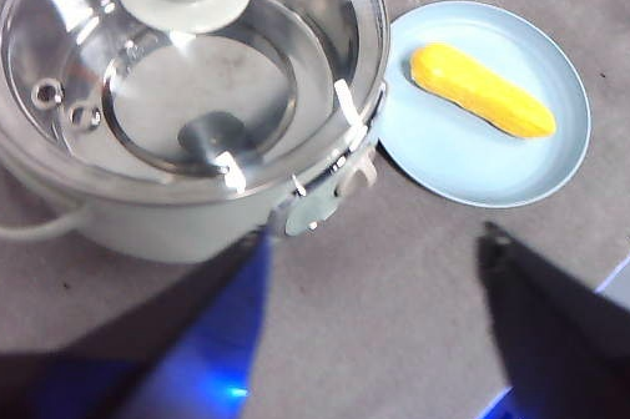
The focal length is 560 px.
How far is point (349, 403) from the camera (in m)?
0.386
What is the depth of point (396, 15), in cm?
53.4
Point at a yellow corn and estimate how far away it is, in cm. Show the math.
Position in the image: (442, 70)
Edge pixels: (413, 55), (555, 129)
Size in the image = √((555 - 413)² + (129 - 55)²) = 160 px
Real size ≈ 13.5 cm
Depth = focal length × real size / size in the image = 560 × 13.5 / 160 = 47.2 cm
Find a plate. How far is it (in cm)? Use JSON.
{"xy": [463, 158], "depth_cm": 47.5}
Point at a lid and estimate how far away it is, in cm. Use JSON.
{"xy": [179, 33], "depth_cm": 29.5}
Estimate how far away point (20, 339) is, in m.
0.369
